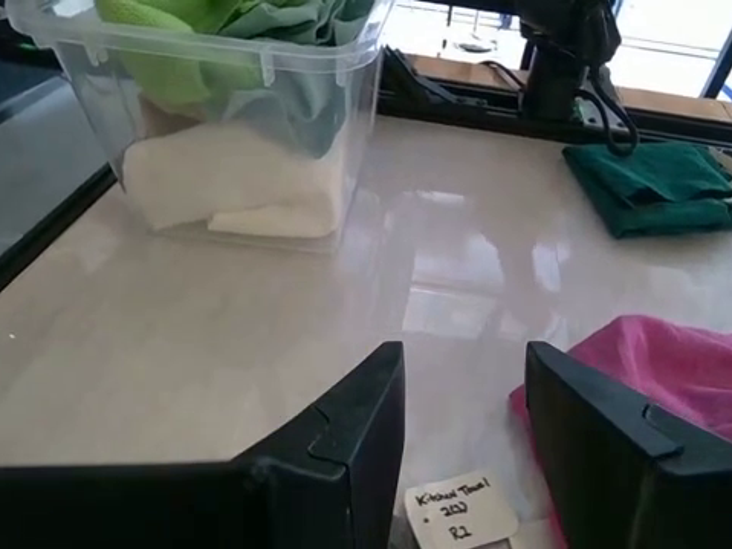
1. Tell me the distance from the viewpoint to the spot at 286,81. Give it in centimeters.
Around 27.0 cm
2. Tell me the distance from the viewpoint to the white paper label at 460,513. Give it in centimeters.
Around 22.9 cm
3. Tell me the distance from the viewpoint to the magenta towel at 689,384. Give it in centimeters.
Around 22.0 cm
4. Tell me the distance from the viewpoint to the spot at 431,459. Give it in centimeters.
Around 24.9 cm
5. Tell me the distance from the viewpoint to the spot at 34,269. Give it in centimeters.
Around 34.0 cm
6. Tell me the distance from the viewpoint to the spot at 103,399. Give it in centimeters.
Around 27.3 cm
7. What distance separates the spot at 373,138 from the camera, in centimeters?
Around 47.7 cm
